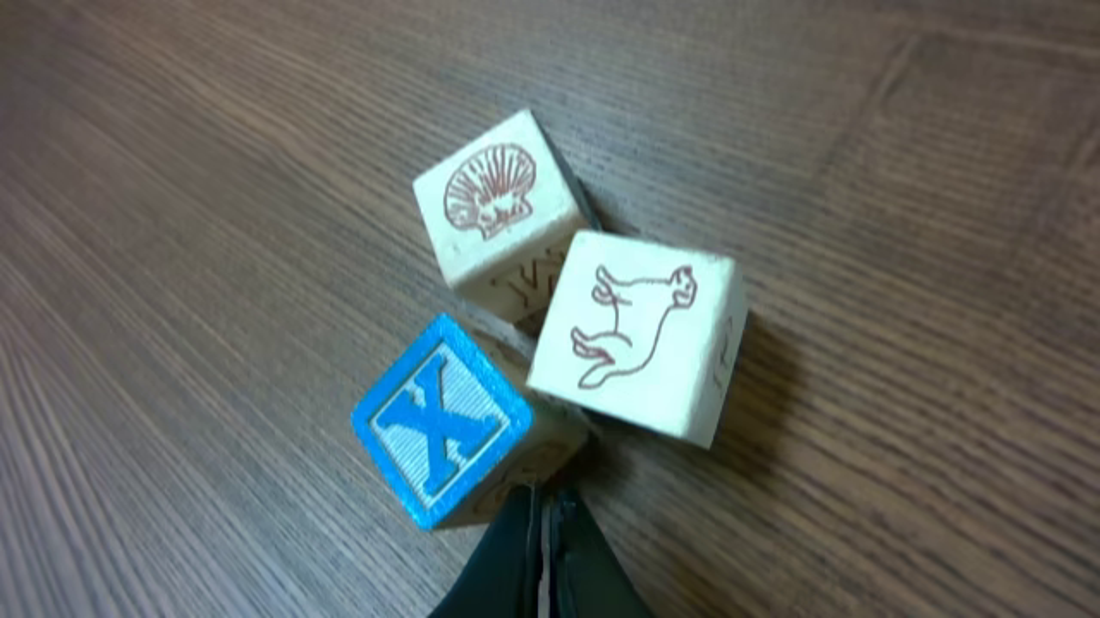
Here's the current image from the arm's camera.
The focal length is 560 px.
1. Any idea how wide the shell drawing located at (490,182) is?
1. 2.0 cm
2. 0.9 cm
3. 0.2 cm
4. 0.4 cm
1.
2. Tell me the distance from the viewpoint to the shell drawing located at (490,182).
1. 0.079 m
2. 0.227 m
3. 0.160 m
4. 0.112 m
4.
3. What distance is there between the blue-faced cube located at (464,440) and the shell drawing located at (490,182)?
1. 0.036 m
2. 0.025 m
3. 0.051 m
3.
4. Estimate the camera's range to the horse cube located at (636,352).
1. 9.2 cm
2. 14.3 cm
1.
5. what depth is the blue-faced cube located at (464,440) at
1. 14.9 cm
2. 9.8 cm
2.
